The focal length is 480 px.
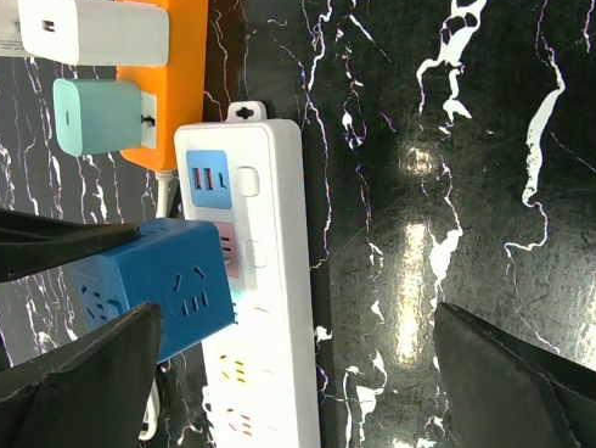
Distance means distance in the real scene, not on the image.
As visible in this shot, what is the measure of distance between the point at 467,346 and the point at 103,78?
1.135 feet

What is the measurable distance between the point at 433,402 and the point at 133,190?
271 mm

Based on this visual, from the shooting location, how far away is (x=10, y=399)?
75 millimetres

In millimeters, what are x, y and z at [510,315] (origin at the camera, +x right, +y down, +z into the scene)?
(101, 44, 222)

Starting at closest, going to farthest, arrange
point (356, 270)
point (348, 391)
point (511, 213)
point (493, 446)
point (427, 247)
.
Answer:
point (493, 446), point (511, 213), point (427, 247), point (356, 270), point (348, 391)

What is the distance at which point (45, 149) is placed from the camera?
0.451m

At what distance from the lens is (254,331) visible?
0.288 metres

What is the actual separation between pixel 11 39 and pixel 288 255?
0.890 ft

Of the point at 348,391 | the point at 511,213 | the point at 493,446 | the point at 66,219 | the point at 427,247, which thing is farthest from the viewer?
the point at 66,219

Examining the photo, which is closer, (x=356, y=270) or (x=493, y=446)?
(x=493, y=446)

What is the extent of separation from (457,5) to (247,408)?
26.1 cm

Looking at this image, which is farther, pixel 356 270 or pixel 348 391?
pixel 348 391

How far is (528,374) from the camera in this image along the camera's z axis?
85mm

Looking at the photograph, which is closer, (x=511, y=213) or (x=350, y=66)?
(x=511, y=213)

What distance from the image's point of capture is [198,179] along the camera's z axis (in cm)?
28.5

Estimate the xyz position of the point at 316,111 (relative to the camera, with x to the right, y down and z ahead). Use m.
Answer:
(0.010, -0.061, 0.262)

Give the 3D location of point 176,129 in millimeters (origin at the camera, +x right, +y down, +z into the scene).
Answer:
(-72, -56, 289)

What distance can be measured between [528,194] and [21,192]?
19.40 inches

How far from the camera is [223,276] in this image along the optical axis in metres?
0.254

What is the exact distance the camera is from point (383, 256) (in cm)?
25.7

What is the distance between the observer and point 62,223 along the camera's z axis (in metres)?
0.235

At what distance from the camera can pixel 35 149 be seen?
462mm

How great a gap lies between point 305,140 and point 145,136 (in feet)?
0.353
